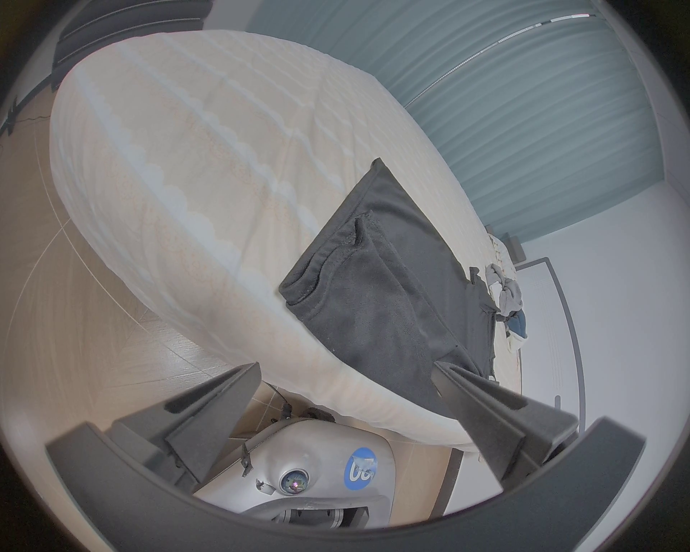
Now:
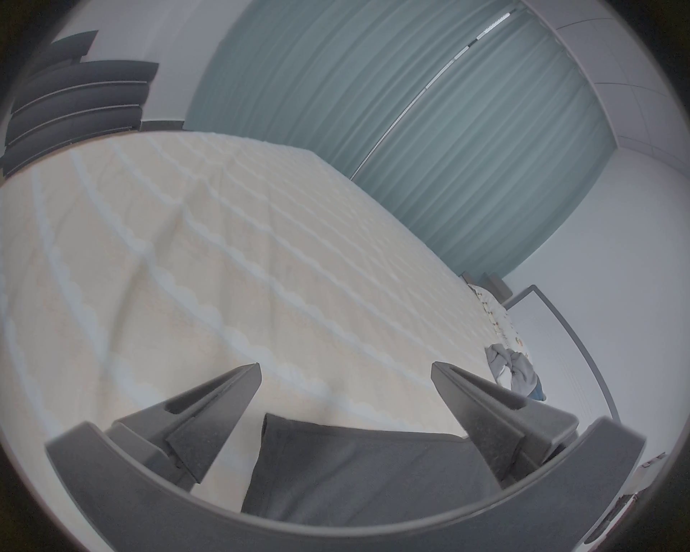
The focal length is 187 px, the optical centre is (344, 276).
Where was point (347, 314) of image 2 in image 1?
[401, 162]
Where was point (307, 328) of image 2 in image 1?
[383, 152]
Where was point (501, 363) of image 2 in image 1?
[495, 278]
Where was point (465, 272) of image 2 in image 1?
[489, 225]
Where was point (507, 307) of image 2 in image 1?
[516, 266]
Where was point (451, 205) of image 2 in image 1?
[491, 157]
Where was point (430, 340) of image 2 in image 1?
[445, 212]
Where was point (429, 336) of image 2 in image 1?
[444, 211]
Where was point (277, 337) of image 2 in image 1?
[372, 146]
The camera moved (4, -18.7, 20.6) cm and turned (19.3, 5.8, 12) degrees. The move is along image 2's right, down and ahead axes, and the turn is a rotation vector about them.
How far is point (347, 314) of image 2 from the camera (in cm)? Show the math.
In image 1: (401, 162)
Lens distortion: too large to triangulate
Estimated depth ≈ 24.3 cm
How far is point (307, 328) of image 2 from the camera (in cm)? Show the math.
In image 1: (383, 152)
Lens distortion: too large to triangulate
Estimated depth ≈ 19.0 cm
